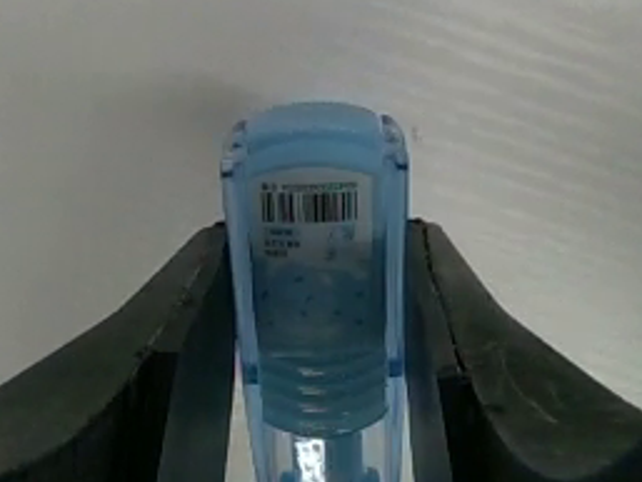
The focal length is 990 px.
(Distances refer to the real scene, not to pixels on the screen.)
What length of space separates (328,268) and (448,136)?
0.073 metres

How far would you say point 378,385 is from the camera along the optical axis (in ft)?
0.479

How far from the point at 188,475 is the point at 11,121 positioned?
4.93 inches

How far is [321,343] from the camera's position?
5.61 inches

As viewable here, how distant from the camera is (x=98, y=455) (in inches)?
2.91

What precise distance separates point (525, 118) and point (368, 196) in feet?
0.248

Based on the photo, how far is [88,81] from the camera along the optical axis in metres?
0.200

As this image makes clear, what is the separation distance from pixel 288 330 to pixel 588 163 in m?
0.090

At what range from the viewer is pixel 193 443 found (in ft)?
0.336

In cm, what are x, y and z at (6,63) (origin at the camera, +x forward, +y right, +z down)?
(19.9, -6.4, -3.6)

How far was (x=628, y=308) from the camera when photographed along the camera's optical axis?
0.213 m

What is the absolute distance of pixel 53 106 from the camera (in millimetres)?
202

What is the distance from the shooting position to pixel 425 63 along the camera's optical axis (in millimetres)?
197

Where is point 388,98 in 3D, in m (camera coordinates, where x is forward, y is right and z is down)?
(0.199, 0.014, -0.029)

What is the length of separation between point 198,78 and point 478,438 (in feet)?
0.452

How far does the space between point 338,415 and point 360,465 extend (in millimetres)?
10

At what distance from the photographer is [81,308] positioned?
216 millimetres

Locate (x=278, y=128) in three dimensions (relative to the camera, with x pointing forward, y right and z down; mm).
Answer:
(136, -6, -16)
